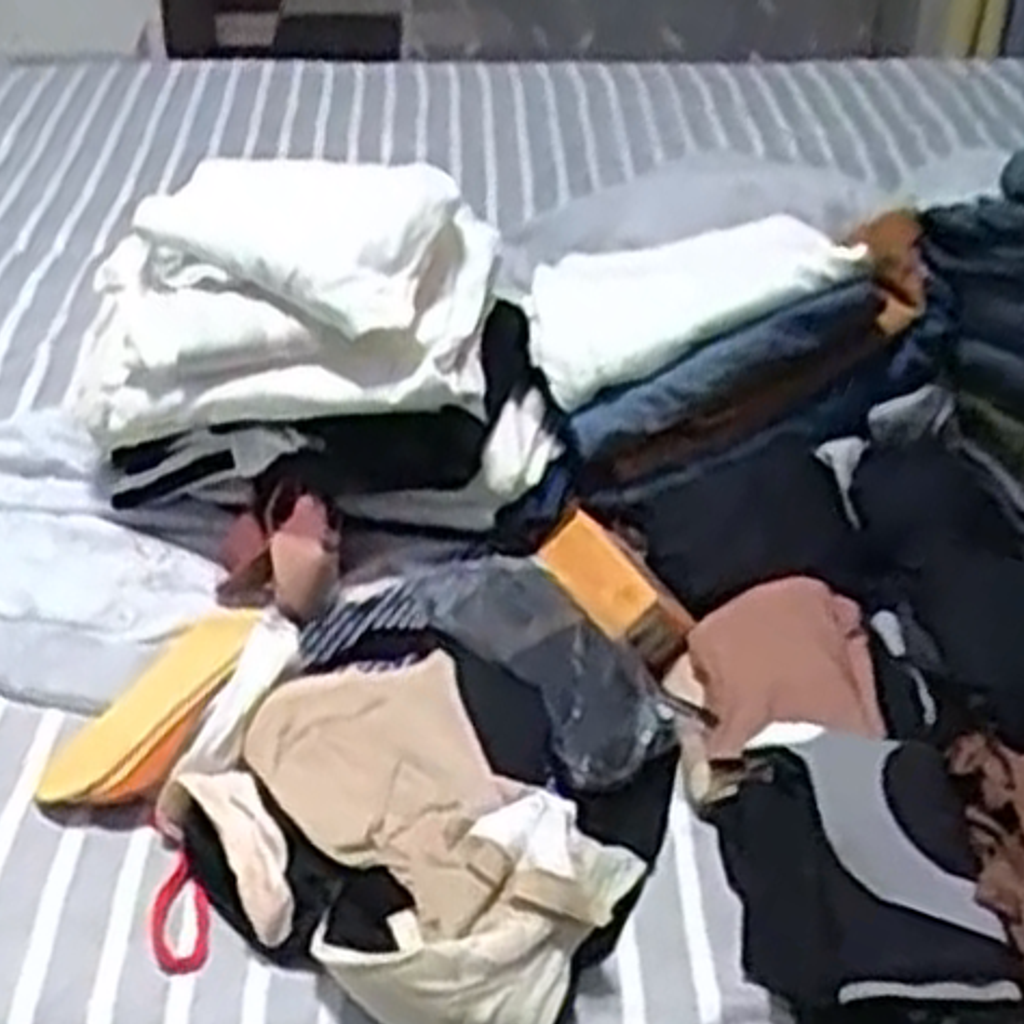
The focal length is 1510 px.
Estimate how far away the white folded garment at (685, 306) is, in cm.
127.8
